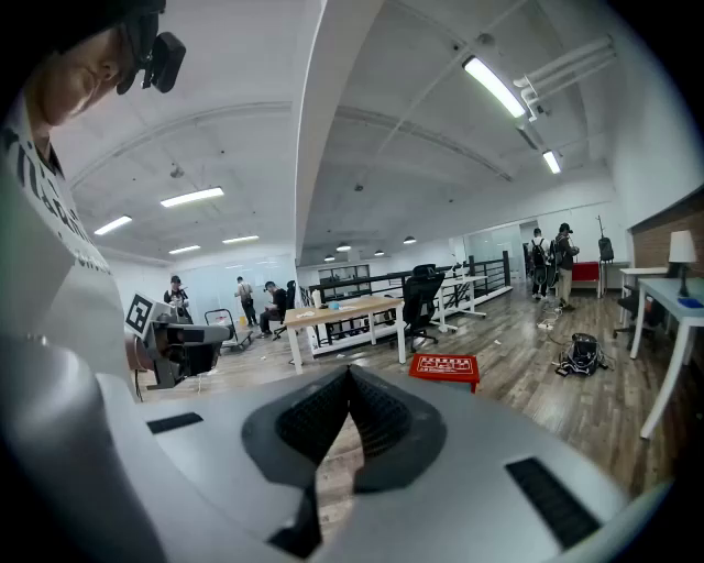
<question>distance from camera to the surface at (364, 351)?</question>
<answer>approximately 2.20 metres</answer>
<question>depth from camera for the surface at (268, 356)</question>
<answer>approximately 2.33 metres</answer>
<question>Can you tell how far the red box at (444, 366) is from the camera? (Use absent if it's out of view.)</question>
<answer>approximately 0.76 metres</answer>
